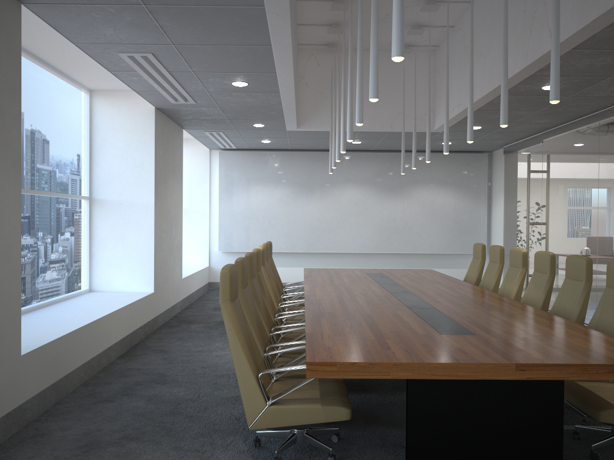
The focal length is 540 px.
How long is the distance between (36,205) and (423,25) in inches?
255

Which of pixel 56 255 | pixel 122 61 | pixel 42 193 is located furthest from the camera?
pixel 56 255

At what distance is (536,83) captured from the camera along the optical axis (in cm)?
681

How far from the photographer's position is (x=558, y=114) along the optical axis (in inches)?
344

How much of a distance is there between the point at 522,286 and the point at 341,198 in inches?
263

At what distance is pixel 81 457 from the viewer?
3.94m

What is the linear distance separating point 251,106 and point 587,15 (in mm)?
4869

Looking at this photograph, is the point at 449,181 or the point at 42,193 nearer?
the point at 42,193

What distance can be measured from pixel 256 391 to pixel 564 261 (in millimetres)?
7609

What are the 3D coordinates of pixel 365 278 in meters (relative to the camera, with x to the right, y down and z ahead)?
(0.87, 0.72, 8.05)

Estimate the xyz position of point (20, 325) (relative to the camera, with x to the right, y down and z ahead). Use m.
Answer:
(-2.36, 0.79, 4.45)

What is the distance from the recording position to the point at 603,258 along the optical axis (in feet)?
27.4

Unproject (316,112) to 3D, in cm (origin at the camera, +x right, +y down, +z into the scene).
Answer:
(18, -223, 1024)

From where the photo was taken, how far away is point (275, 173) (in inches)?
521

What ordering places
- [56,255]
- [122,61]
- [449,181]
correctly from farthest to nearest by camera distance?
[449,181] → [56,255] → [122,61]

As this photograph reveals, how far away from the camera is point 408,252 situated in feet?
43.6

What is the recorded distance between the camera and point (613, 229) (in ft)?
26.5

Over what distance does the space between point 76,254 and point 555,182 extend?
831 cm

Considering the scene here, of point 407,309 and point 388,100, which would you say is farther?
point 388,100

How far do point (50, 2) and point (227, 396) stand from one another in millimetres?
3852

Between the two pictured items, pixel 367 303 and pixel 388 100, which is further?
pixel 388 100

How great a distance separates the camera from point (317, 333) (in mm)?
4050

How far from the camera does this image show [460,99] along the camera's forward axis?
8566mm
